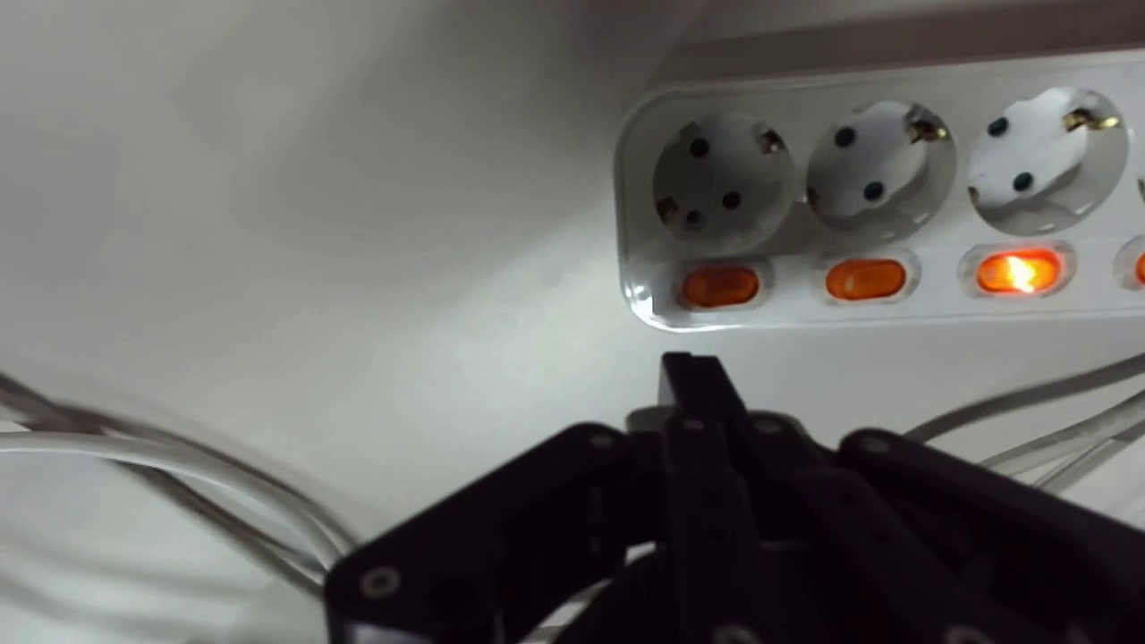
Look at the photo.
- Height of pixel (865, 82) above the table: 4.1 cm
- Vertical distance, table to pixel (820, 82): 3.9 cm
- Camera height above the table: 22.5 cm
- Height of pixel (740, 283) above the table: 3.9 cm
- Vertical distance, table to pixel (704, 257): 3.8 cm
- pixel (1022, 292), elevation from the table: 4.4 cm
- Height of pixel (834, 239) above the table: 4.0 cm
